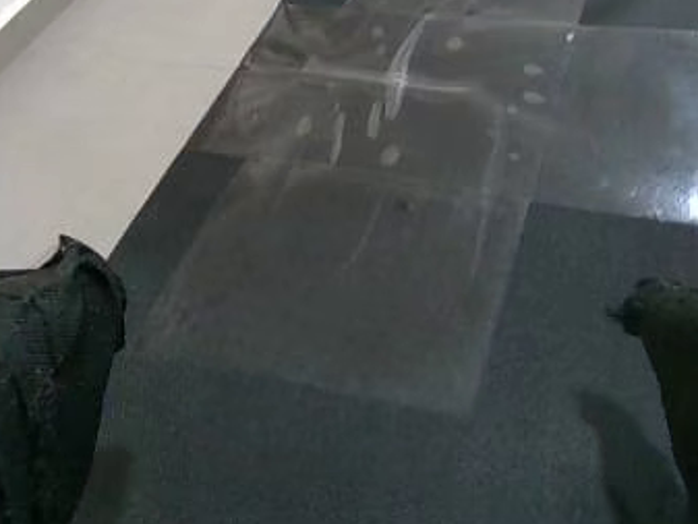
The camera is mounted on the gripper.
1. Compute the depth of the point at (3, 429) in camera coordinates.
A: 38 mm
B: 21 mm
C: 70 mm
C
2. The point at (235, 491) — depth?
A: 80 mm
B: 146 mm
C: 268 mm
B
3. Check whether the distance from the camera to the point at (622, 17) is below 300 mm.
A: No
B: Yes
B
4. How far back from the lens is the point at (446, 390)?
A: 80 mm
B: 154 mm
B
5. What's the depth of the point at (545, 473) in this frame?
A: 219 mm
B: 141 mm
B
